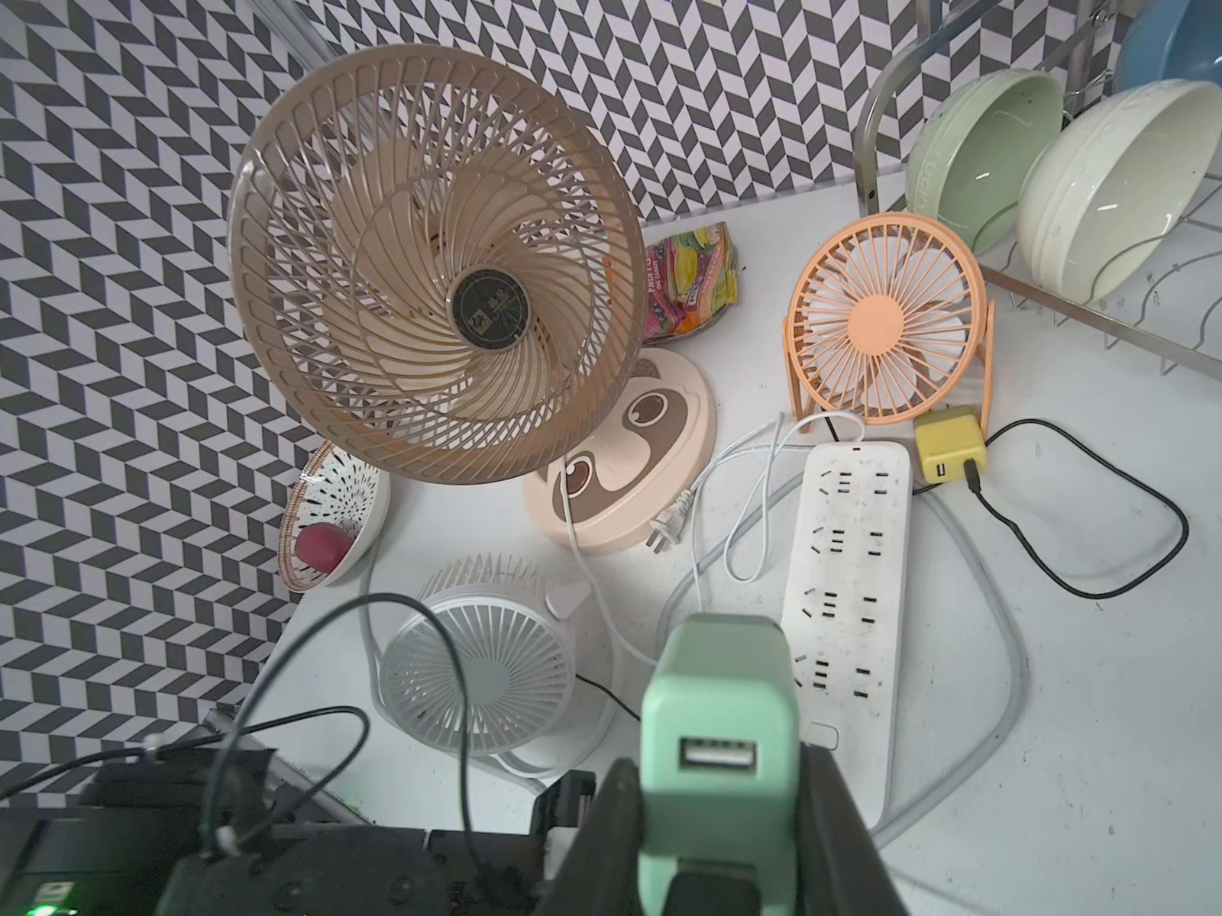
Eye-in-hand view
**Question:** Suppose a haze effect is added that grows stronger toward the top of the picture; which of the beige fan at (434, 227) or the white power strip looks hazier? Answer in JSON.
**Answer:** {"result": "the beige fan"}

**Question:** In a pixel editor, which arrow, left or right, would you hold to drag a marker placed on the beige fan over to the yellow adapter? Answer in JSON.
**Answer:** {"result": "right"}

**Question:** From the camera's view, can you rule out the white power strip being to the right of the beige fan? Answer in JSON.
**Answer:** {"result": "no"}

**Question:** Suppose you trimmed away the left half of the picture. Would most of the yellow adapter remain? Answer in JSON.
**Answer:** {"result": "yes"}

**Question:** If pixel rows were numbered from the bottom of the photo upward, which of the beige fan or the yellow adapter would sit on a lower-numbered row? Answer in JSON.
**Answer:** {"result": "the yellow adapter"}

